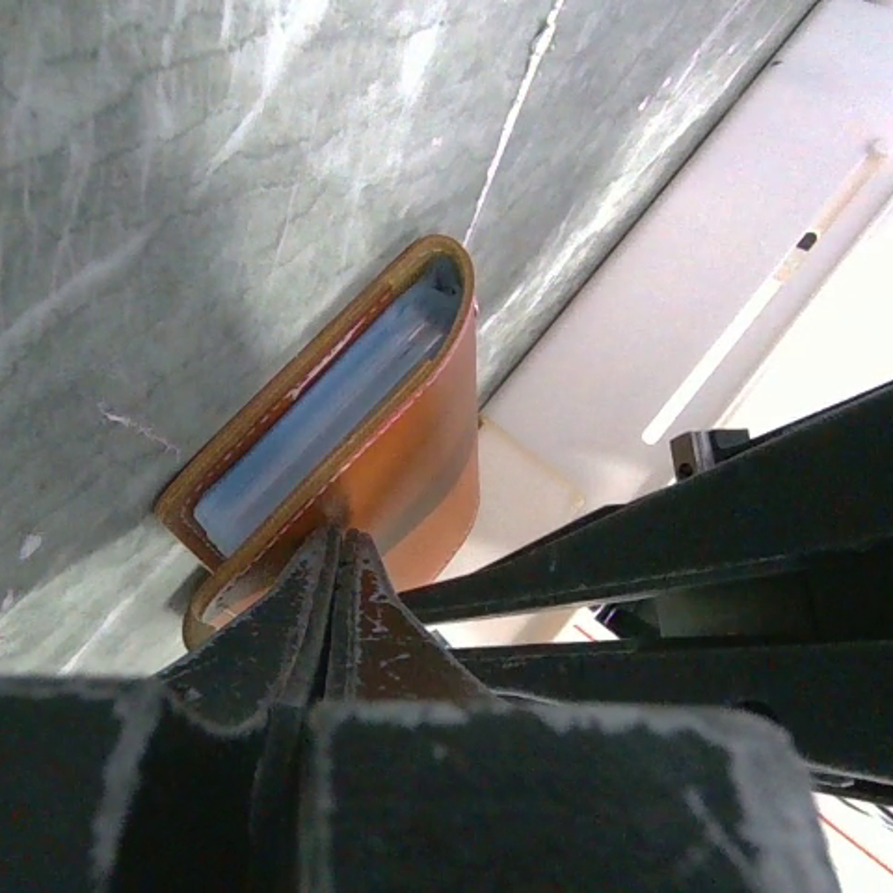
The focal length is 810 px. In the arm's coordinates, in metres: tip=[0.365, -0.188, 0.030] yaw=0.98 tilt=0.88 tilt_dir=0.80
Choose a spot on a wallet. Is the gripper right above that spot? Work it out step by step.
Wallet: at (341, 451)
Where the gripper would land: (255, 475)
Offset right in the picture ≈ 0.007 m
Offset up in the picture ≈ 0.019 m
Picture right, in the arm's axes = (cos(yaw), sin(yaw)) = (cos(0.98), sin(0.98)) = (0.557, 0.830)
Picture up, in the arm's axes = (-sin(yaw), cos(yaw)) = (-0.830, 0.557)
Move = offset right × picture right + offset up × picture up = 0.007 × (0.557, 0.830) + 0.019 × (-0.830, 0.557) = (-0.012, 0.016) m
New position = tip + move = (0.365, -0.188) + (-0.012, 0.016) = (0.353, -0.172) m
Distance to move = √((-0.012)² + 0.016²) = 0.02000 m
Lined up (within 0.02 m)? 0.02000 ≥ 0.02, so no
